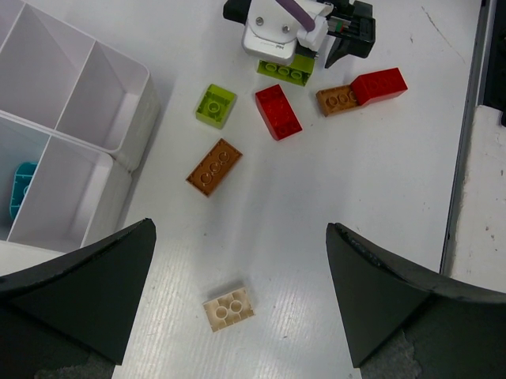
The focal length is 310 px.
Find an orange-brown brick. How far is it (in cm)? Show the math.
Pixel: (214, 166)
Edges: (197, 188), (231, 145)
Span in pixels = sqrt((231 - 197)^2 + (188 - 145)^2) = 55 px
Real span: about 6.3 cm
Distance = focal length * real span / span in pixels = 310 * 6.3 / 55 = 35.5 cm
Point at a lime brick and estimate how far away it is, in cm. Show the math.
Pixel: (215, 105)
Edges: (207, 124), (223, 88)
Span in pixels = sqrt((223 - 207)^2 + (124 - 88)^2) = 39 px
Real span: about 4.7 cm
Distance = focal length * real span / span in pixels = 310 * 4.7 / 39 = 37.4 cm
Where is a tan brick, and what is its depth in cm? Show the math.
Pixel: (230, 306)
Edges: (207, 318), (249, 300)
Span in pixels = sqrt((249 - 207)^2 + (318 - 300)^2) = 46 px
Real span: about 4.6 cm
Distance = focal length * real span / span in pixels = 310 * 4.6 / 46 = 31.0 cm
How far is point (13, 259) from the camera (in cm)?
32.0
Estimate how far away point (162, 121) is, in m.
0.363
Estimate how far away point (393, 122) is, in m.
0.395
